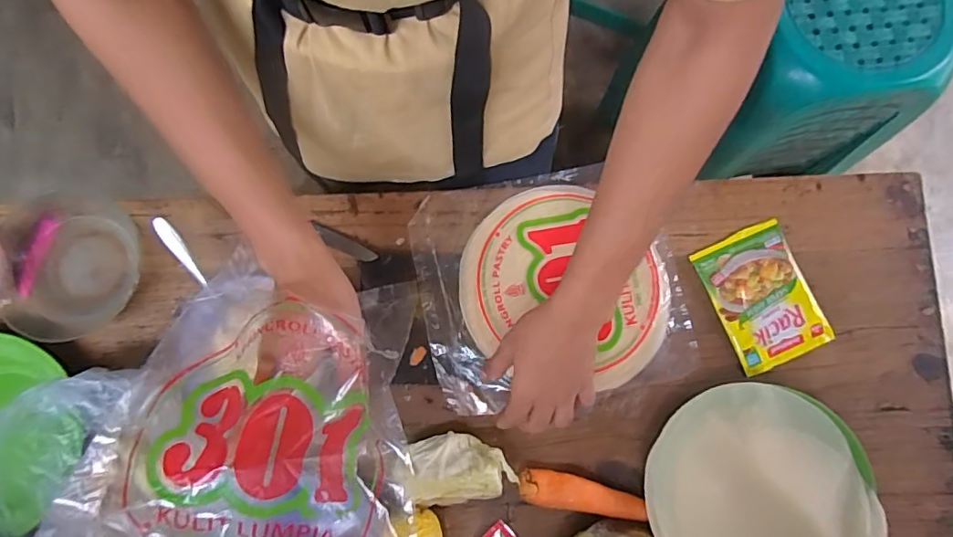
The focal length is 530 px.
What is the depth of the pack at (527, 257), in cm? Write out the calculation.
Edges: (423, 320), (678, 274)
True span ≈ 28.6 cm
Span in the image = √((678 - 423)² + (320 - 274)²) = 259 px
Depth = focal length · true span / span in the image = 530 · 28.6 / 259 = 58.5 cm
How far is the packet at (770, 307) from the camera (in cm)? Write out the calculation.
Edges: (730, 234), (793, 359)
True span ≈ 15.2 cm
Span in the image = √((793 - 730)² + (359 - 234)²) = 140 px
Depth = focal length · true span / span in the image = 530 · 15.2 / 140 = 57.5 cm
